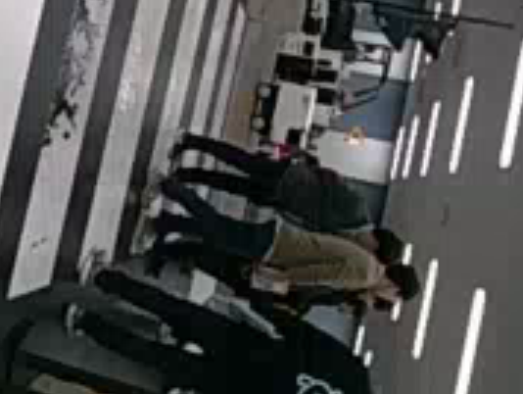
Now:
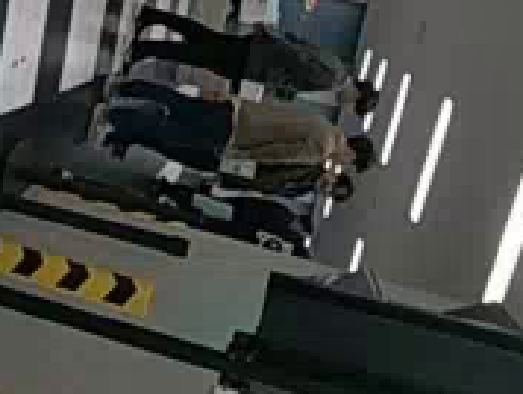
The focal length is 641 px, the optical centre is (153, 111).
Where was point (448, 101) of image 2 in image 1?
[480, 292]
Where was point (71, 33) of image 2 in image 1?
[93, 214]
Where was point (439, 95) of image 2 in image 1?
[470, 285]
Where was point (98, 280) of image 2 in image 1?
out of view
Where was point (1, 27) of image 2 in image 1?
[24, 208]
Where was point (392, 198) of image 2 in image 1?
out of view
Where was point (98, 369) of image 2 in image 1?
out of view
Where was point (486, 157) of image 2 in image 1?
out of view
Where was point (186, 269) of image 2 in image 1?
out of view
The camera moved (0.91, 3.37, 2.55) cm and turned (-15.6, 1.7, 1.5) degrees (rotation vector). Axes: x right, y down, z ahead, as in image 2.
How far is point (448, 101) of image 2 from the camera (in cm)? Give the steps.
Same point in image 1: (480, 292)
Lens distortion: small
Without the rotation = (480, 292) rotated by (15.6, -1.7, -1.5) degrees = (447, 104)
Disparity in y = 104 - 101 = 3 px, too small to triangulate
Depth by eye ≈ 609.2 cm
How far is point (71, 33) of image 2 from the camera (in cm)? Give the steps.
Same point in image 1: (93, 214)
Lens distortion: small
Without the rotation = (93, 214) rotated by (15.6, -1.7, -1.5) degrees = (75, 40)
Disparity in y = 40 - 33 = 7 px, too small to triangulate
Depth by eye ≈ 324.4 cm
